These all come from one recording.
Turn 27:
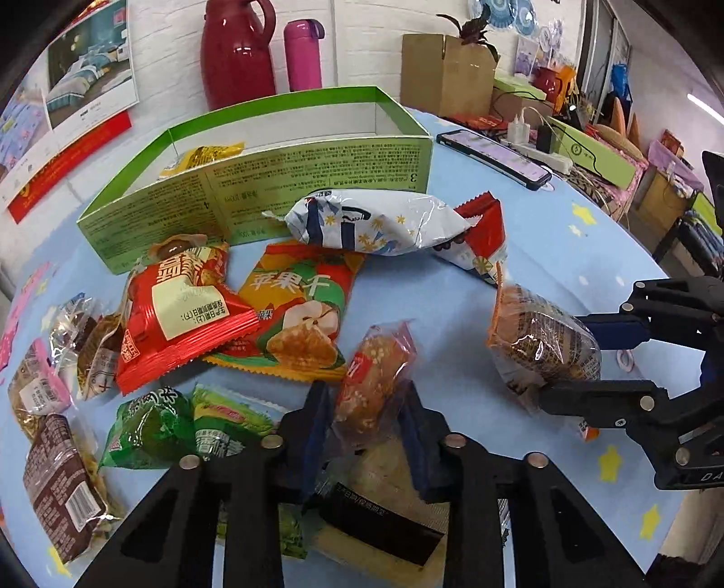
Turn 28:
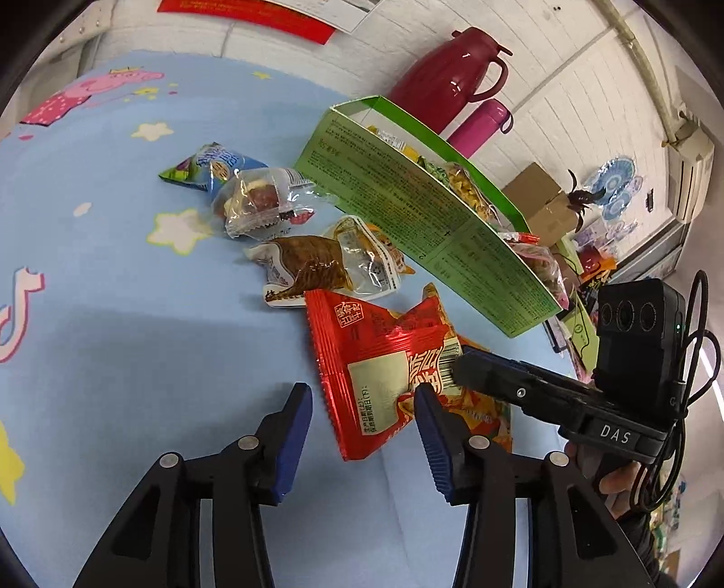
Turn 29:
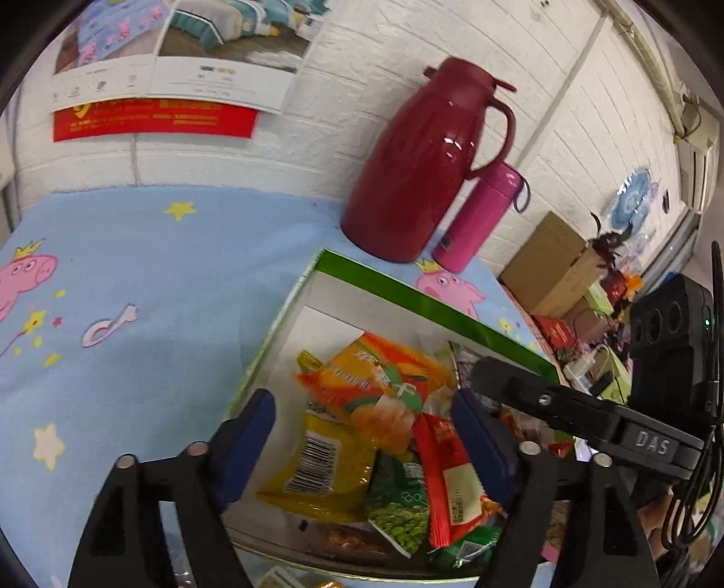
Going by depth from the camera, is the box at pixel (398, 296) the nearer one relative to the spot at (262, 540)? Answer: no
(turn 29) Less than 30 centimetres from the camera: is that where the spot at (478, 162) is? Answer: no
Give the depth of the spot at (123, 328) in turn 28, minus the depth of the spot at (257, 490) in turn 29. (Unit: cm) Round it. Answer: -5 centimetres
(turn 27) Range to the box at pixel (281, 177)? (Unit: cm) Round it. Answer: roughly 15 centimetres
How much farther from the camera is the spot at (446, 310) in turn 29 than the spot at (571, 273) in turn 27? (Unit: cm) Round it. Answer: 7 centimetres
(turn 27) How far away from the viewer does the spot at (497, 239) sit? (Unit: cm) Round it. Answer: roughly 15 centimetres
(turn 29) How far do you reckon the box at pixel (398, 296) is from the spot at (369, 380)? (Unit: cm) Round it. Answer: roughly 9 centimetres
